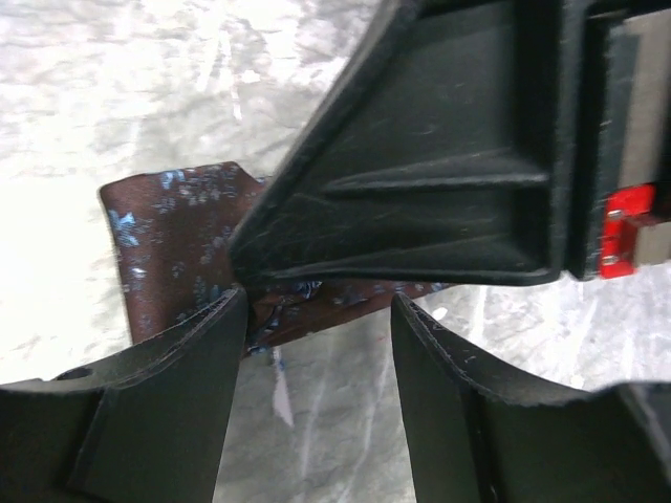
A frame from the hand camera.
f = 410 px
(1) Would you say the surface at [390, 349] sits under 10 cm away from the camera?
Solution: No
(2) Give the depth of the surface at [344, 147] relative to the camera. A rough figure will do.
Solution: 9 cm
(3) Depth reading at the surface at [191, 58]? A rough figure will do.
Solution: 17 cm
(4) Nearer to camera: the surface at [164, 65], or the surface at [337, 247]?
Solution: The surface at [337, 247]
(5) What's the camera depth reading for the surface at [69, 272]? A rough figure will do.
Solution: 15 cm
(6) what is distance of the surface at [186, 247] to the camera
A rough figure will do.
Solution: 14 cm
